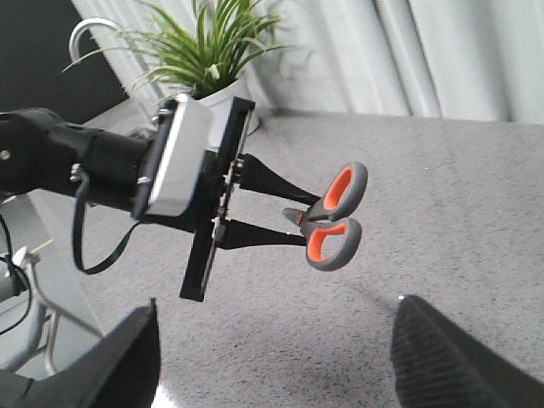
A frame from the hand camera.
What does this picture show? A black and white robot arm reaches in over a speckled grey surface, with a small handled tool at its gripper and some greenery behind it.
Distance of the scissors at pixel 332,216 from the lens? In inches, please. 13.3
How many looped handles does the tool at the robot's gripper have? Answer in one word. Two
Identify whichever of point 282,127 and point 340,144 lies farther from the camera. point 282,127
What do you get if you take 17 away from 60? Taking 17 away from 60 leaves 43.
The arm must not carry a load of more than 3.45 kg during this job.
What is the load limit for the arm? 3.45 kg
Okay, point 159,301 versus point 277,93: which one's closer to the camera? point 159,301
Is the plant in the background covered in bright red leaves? No, its leaves are green.
